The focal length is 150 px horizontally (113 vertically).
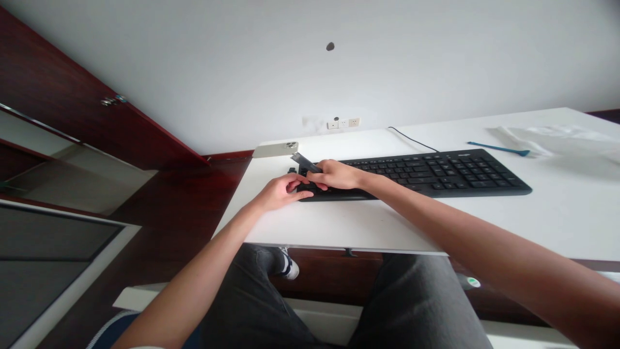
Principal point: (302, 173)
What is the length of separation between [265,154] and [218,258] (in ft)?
1.25

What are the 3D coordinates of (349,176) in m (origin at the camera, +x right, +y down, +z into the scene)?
(0.085, 0.007, 0.271)

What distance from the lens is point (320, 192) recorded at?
342 mm

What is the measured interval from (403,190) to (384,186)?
0.03 meters

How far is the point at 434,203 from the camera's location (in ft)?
0.73

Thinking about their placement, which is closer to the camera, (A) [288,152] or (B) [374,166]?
(B) [374,166]

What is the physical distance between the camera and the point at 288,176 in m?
0.34

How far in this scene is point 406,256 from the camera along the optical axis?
376 millimetres

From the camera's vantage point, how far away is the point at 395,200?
0.784 feet

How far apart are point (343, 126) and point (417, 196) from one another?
1211 millimetres

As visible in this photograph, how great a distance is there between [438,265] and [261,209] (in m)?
0.44

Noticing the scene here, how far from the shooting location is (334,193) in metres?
0.34

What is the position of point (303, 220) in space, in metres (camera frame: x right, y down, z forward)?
(0.002, 0.124, 0.303)

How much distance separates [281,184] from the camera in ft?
1.07

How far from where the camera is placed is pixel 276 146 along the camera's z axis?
1.732ft

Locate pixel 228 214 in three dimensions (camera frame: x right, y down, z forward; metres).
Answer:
(-0.182, 0.131, 0.370)

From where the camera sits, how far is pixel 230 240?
283mm

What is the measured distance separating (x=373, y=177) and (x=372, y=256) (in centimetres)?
83.7

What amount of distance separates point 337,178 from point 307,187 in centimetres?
10.7
